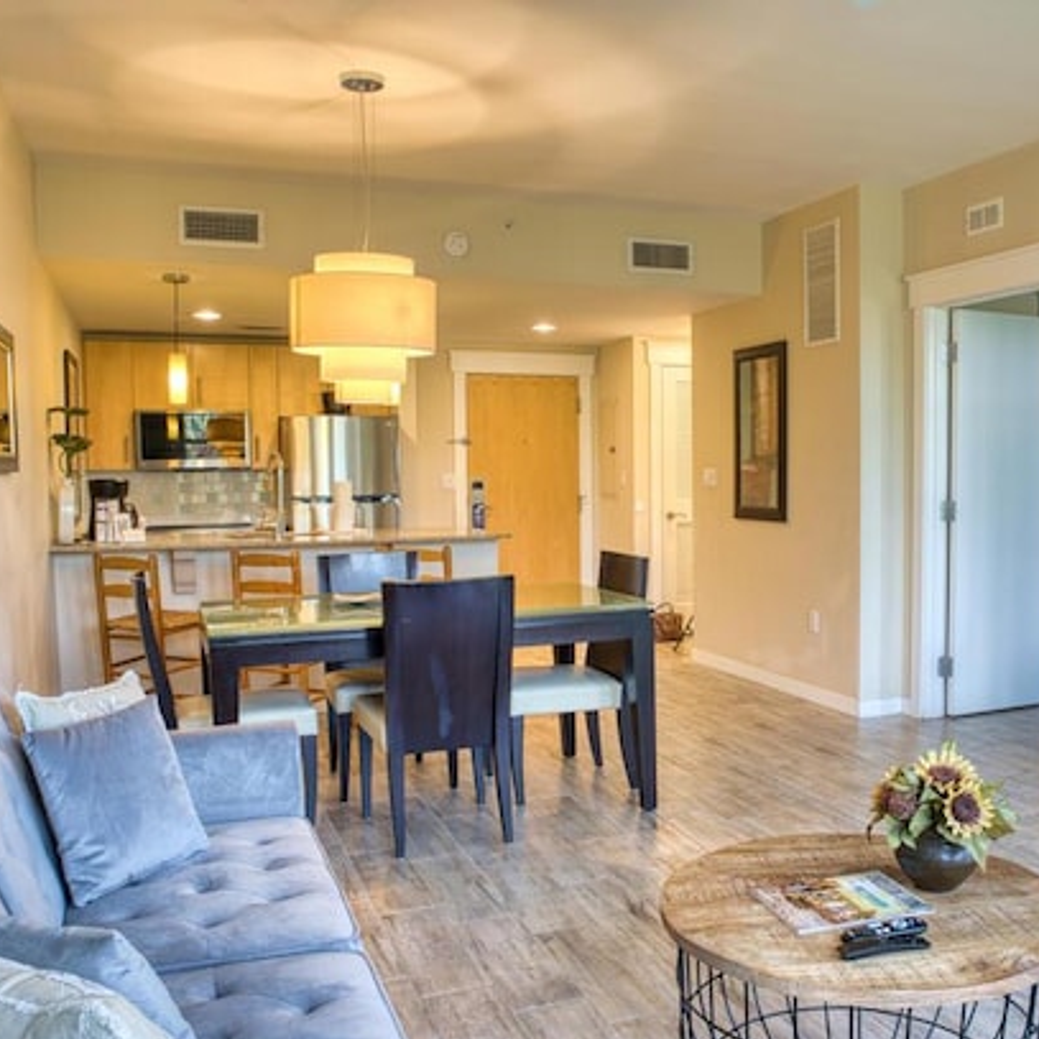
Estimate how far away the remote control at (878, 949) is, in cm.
188.3
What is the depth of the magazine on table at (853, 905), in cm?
208.4
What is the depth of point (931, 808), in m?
2.107
